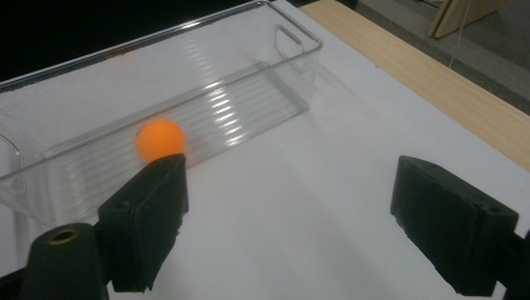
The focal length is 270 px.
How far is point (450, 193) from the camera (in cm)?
7.3
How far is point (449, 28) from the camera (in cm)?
145.6
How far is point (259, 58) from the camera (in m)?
0.32
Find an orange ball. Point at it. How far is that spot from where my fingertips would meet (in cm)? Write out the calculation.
Where the fingertips would meet: pixel (285, 170), depth: about 11.2 cm
Orange ball: pixel (160, 138), depth: about 20.6 cm
Ahead = object depth - fingertip depth = 20.6 - 11.2 = 9.4 cm
Right of the fingertips: about -8.7 cm
Down from the fingertips: about -1.8 cm
Total distance = sqrt(ahead^2 + right^2 + down^2) = sqrt(9.4^2 + (-8.7)^2 + (-1.8)^2) = 12.9 cm
